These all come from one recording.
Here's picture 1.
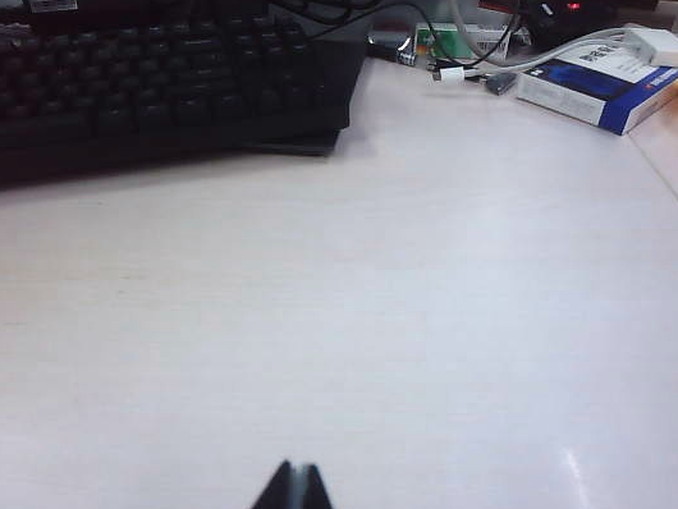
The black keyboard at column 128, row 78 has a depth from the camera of 389 millimeters.
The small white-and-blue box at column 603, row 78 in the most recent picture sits 479 millimeters from the camera.
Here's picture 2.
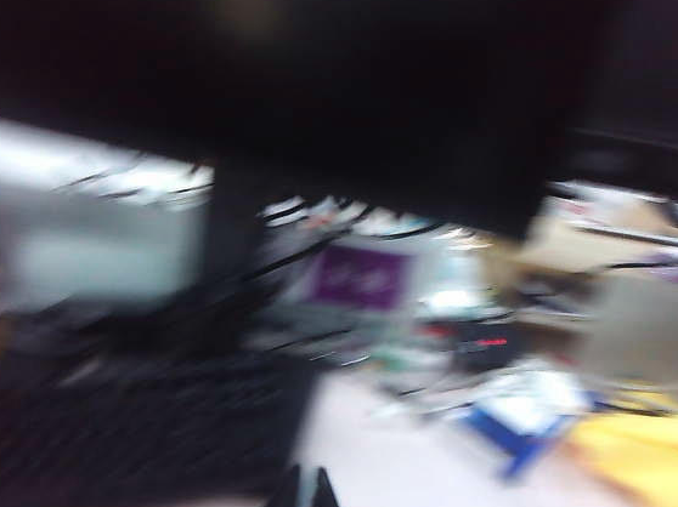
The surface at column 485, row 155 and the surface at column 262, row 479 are 317 millimeters apart.
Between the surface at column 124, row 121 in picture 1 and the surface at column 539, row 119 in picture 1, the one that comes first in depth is the surface at column 124, row 121 in picture 1.
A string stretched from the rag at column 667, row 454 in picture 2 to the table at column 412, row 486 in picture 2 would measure 260 millimeters.
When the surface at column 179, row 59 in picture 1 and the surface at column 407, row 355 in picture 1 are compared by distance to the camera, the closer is the surface at column 407, row 355 in picture 1.
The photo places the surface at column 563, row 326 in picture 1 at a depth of 286 millimeters.
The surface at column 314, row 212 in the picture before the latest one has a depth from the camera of 358 millimeters.
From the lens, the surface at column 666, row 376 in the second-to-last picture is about 263 millimeters away.
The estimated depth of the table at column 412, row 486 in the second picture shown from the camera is 521 millimeters.
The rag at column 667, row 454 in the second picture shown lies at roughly 540 millimeters from the camera.
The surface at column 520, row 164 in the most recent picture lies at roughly 362 millimeters from the camera.
